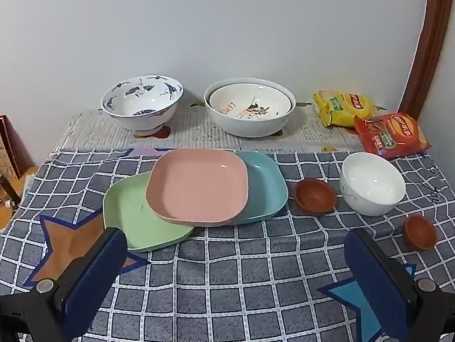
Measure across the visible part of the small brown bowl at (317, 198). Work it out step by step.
True size ≈ 6.8 cm
Edge pixels: (294, 196), (336, 196)
Size in the image = 336 - 294 = 42 px
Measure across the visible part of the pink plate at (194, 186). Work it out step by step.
True size ≈ 14.5 cm
Edge pixels: (147, 186), (248, 188)
Size in the image = √((248 - 147)² + (188 - 186)²) = 101 px
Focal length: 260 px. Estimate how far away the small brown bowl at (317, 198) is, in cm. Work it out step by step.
Distance = focal length × true size / size in the image = 260 × 6.8 / 42 = 42.1 cm
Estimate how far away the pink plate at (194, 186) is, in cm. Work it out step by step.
Distance = focal length × true size / size in the image = 260 × 14.5 / 101 = 37.3 cm
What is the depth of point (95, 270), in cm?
7.6
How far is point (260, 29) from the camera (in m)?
0.551
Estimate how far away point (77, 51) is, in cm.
51.4
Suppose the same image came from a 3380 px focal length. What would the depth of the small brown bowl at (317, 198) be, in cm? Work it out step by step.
Distance = focal length × true size / size in the image = 3380 × 6.8 / 42 = 547.2 cm
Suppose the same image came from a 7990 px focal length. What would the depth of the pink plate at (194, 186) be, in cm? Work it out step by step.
Distance = focal length × true size / size in the image = 7990 × 14.5 / 101 = 1147.1 cm
